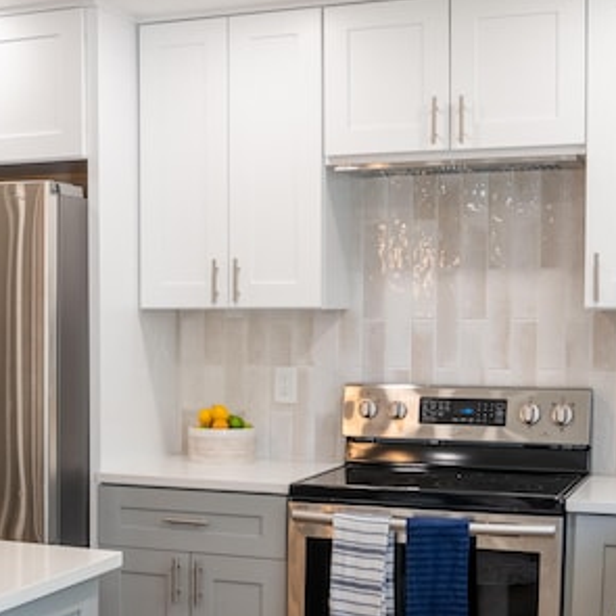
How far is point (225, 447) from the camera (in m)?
3.545
